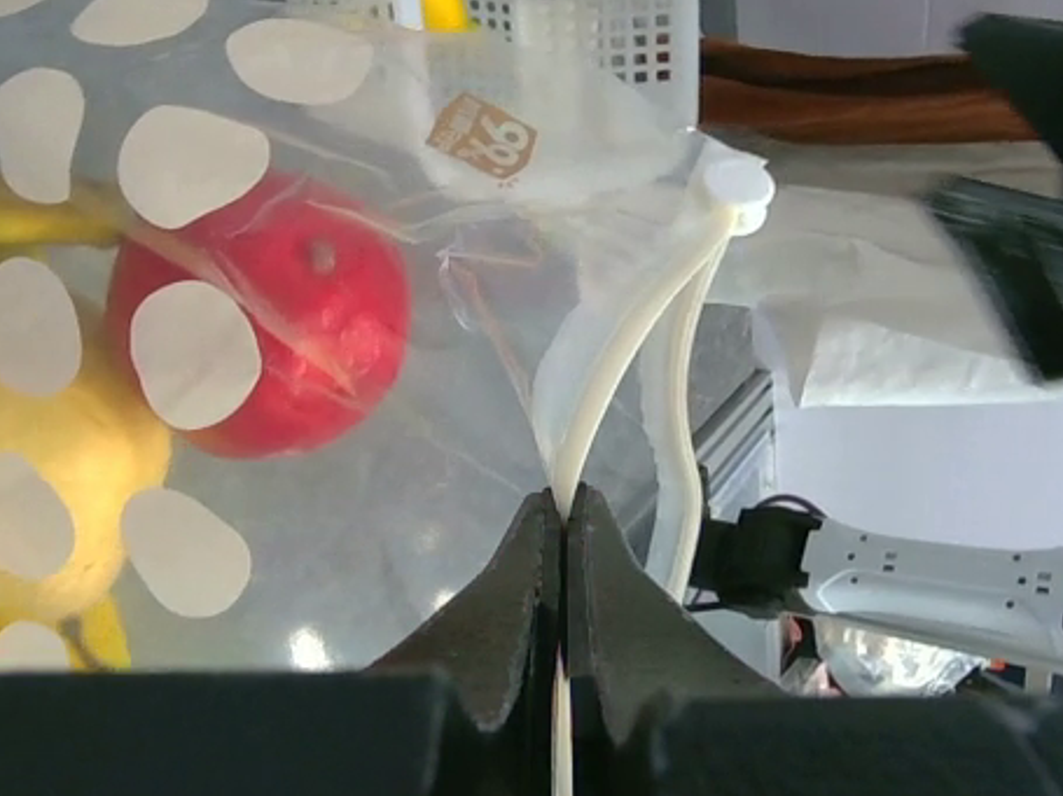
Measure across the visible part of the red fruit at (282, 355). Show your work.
True size ≈ 5.4 cm
Opposite edges: (213, 212), (324, 441)
Size in pixels = sqrt((324 - 213)^2 + (441 - 212)^2) = 254 px
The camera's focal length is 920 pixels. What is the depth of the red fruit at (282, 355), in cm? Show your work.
Distance from the camera = focal length * true size / size in pixels = 920 * 5.4 / 254 = 19.6 cm
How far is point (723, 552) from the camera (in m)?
0.756
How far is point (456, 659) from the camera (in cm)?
8.1
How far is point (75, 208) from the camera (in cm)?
18.9
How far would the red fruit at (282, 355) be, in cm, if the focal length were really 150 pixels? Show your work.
Distance from the camera = focal length * true size / size in pixels = 150 * 5.4 / 254 = 3.2 cm
